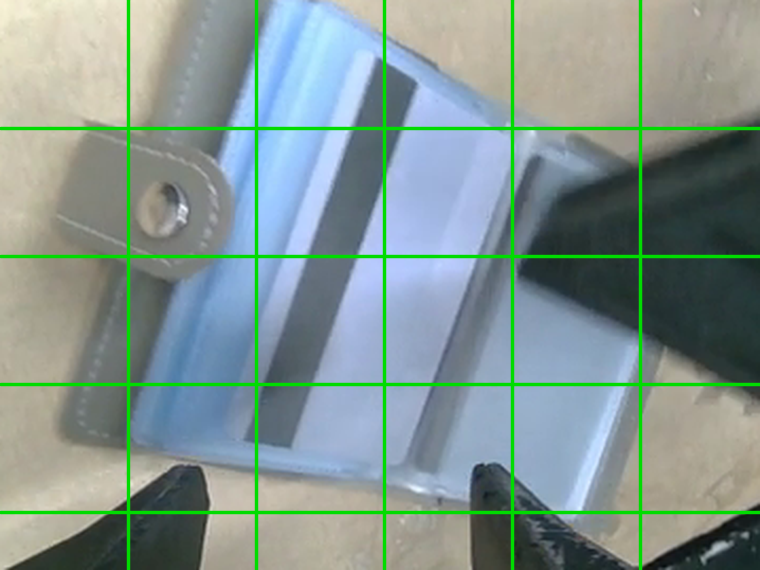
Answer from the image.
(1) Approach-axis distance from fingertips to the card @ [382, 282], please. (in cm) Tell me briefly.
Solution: Around 5.4 centimetres to go.
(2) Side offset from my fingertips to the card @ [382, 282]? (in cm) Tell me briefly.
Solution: Around 0.9 centimetres right.
